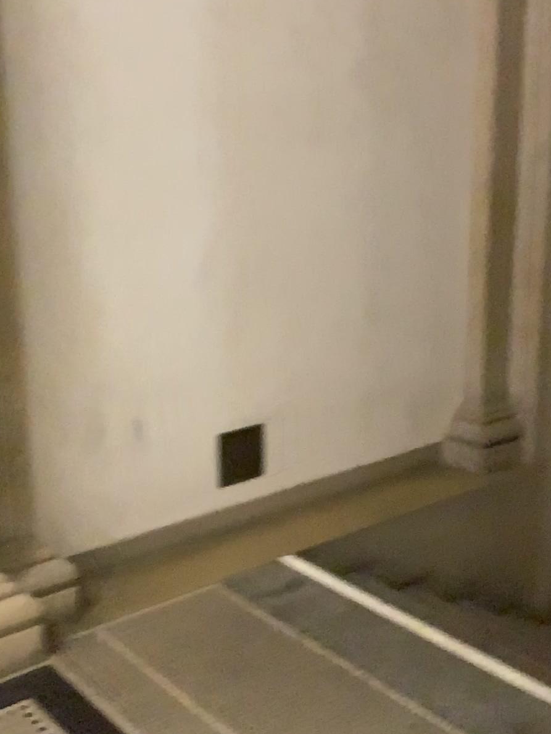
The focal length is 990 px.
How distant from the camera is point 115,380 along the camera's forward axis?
3297 millimetres

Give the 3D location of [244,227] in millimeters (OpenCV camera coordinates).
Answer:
(-110, -497, 3512)

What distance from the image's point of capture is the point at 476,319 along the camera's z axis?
14.2 ft

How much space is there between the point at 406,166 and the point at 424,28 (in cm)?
54

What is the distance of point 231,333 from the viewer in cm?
357

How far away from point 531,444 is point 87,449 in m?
2.06

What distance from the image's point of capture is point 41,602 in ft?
9.89

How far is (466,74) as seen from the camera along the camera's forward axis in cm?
405

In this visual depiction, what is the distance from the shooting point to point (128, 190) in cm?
319

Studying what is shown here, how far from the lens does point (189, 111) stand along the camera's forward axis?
3.28 meters

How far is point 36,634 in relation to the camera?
2899 millimetres

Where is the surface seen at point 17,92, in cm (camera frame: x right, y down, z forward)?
(-76, -80, 289)

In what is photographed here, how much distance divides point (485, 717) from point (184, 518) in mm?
1402

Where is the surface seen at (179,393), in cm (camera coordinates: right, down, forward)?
(-33, 9, 348)

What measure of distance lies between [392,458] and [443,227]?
1.00 m

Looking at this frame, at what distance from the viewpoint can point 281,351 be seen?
373 centimetres

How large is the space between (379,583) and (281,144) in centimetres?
167
